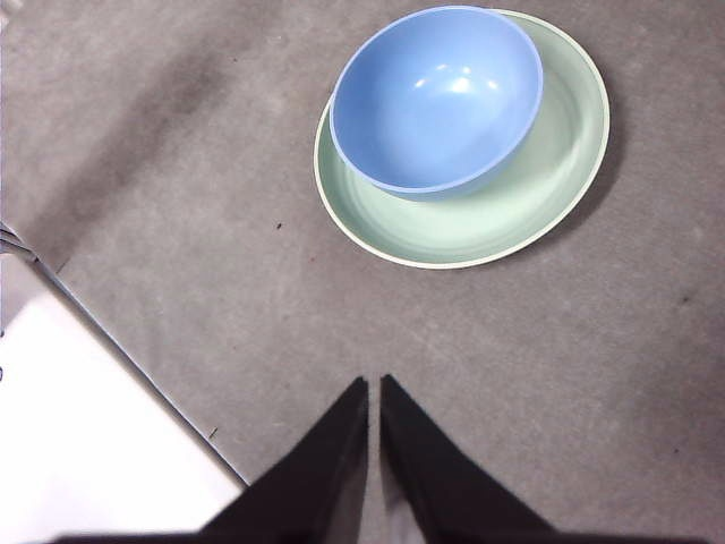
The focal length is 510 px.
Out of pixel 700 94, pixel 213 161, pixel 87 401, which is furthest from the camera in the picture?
pixel 213 161

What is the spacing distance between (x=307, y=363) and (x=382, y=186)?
0.132 m

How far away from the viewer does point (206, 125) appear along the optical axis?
0.456 meters

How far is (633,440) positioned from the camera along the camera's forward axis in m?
0.281

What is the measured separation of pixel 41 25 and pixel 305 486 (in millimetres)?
707

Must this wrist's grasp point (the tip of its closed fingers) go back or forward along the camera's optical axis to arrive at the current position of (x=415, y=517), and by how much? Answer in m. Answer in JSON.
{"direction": "back", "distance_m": 0.044}

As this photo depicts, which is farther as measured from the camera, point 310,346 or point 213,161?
point 213,161

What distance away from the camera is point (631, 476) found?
10.88 inches

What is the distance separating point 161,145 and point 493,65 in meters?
0.298

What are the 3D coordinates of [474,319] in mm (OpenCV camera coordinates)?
(66, 31, 330)

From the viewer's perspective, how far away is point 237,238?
407mm

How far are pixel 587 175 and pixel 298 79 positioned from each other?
0.255 meters

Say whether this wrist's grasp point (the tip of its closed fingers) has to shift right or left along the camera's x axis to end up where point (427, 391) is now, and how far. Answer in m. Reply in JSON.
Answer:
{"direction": "right", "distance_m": 0.035}

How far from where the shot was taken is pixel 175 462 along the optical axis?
36.0cm

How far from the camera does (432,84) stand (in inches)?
14.83

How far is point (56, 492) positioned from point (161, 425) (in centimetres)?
9.8

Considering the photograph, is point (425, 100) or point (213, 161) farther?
point (213, 161)

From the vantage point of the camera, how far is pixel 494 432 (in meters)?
0.304

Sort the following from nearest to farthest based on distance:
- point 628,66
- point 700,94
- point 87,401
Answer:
point 700,94, point 628,66, point 87,401

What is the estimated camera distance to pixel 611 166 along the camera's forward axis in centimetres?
33.5

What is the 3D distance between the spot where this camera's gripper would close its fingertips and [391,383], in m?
0.009

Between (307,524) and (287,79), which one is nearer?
(307,524)

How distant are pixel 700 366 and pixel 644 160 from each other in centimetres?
13.2

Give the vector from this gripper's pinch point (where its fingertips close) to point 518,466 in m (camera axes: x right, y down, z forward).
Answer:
(0.083, 0.083, 0.171)

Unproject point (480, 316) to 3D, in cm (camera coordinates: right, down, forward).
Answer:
(7.0, 3.0, 32.9)

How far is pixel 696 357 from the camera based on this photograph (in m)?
0.285

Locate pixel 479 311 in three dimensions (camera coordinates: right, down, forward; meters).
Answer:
(0.070, 0.026, 0.330)
